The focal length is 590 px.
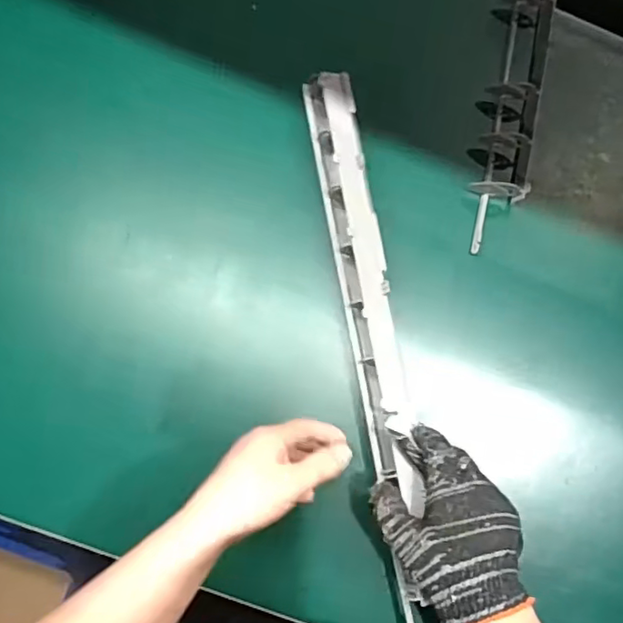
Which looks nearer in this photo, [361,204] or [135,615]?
[135,615]

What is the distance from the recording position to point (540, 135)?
0.524m

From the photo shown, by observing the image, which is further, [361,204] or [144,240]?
[144,240]

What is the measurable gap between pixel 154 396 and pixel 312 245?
182 mm

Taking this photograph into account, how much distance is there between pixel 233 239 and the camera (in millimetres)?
533

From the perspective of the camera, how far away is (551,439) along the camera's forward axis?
0.486 meters

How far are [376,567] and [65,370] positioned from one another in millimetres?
309

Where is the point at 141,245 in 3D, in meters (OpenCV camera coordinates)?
(-0.138, -0.052, 0.545)

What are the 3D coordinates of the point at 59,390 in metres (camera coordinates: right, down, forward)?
(-0.204, 0.071, 0.533)

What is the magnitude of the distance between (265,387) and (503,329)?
0.213 metres

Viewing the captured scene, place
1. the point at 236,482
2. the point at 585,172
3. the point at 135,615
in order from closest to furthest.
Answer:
the point at 135,615
the point at 236,482
the point at 585,172

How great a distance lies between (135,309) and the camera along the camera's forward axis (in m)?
0.534

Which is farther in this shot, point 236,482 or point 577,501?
point 577,501

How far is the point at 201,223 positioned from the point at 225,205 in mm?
25

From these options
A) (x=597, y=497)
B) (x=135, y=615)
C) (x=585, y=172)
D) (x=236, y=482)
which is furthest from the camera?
(x=585, y=172)

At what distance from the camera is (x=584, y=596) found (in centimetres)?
45.7

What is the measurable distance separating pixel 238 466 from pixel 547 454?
0.270 m

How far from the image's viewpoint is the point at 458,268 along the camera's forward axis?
0.505 metres

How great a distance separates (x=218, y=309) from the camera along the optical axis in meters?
0.524

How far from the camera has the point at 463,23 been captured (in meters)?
0.548

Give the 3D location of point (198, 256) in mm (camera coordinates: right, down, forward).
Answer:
(-90, -43, 535)

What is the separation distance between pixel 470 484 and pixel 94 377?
12.85 inches

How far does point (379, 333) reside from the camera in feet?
1.455
